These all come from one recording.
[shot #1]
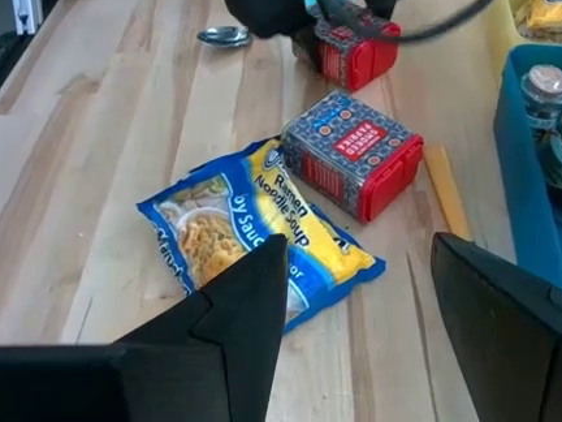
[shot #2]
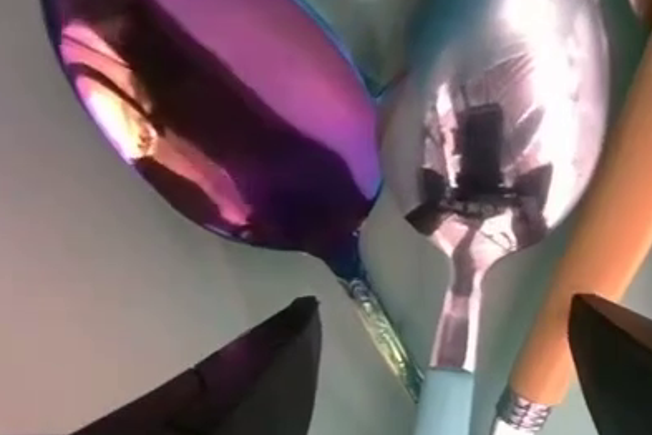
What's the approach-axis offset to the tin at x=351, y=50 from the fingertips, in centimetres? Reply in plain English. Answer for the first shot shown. Along the tool axis, the tin at x=351, y=50 sits beyond the tool tip by 28.3 centimetres.
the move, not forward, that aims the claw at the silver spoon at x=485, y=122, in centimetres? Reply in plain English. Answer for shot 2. To aim the arm at the silver spoon at x=485, y=122, jog it 0.3 centimetres right and 4.2 centimetres up.
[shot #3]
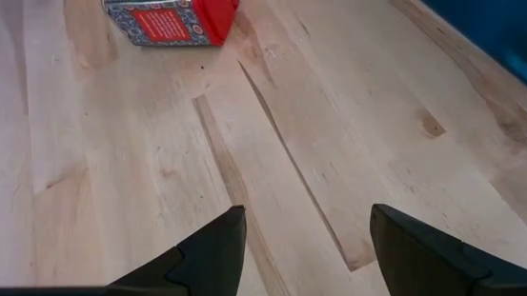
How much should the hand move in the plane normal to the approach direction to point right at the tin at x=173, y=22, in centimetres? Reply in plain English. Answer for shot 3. The planar move that aligns the end effector with the tin at x=173, y=22 is 9.1 centimetres left and 7.8 centimetres up.
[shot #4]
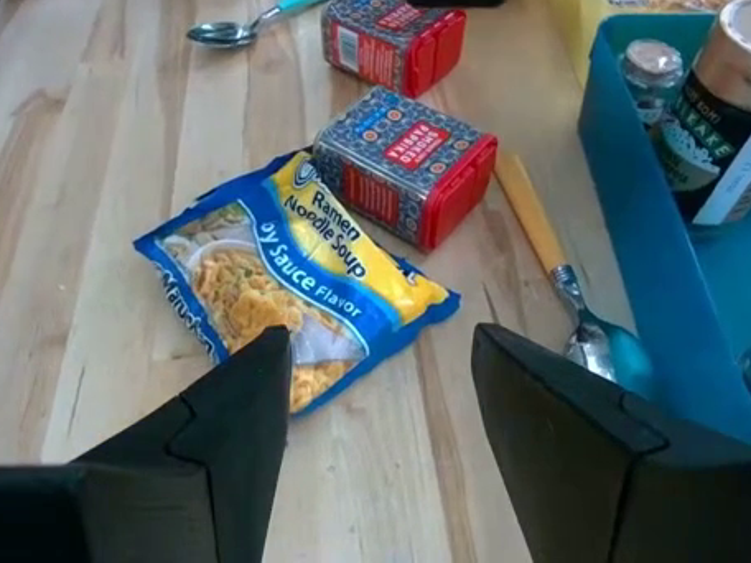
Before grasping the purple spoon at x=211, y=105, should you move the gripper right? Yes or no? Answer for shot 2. no
